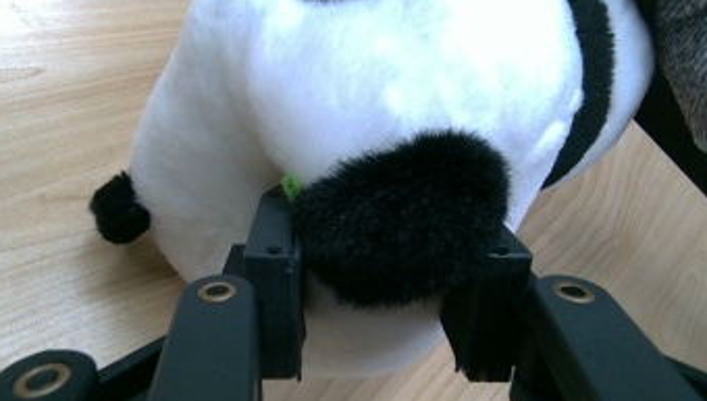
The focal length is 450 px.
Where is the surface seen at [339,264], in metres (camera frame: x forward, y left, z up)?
(0.080, 0.003, -0.011)

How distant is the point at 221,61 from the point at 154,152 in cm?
3.2

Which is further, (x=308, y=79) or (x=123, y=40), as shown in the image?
(x=123, y=40)

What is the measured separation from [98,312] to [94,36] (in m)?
0.13

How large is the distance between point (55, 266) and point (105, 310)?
0.02 m

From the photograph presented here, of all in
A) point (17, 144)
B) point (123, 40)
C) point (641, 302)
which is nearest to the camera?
point (17, 144)

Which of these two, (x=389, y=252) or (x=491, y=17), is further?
(x=491, y=17)

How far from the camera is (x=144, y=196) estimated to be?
0.13 m

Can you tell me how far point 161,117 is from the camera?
11.1 cm

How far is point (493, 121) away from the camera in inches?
3.70

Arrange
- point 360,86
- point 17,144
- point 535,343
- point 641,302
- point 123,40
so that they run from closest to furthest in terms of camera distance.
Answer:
1. point 535,343
2. point 360,86
3. point 17,144
4. point 123,40
5. point 641,302

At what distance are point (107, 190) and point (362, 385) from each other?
0.12 m

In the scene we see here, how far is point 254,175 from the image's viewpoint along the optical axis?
0.10 meters

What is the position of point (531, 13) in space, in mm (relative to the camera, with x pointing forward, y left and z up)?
(105, -39, 42)

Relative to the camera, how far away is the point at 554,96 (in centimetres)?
10.6

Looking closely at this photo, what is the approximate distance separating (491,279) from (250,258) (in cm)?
4.2

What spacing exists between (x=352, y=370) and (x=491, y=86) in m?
0.07

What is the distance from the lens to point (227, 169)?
106 millimetres

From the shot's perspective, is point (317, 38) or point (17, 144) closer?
point (317, 38)

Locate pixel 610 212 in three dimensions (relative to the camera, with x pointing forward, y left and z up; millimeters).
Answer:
(354, -193, -10)

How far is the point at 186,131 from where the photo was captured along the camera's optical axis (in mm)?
106

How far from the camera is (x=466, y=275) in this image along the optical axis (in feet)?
0.26

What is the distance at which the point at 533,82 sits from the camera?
0.10 m
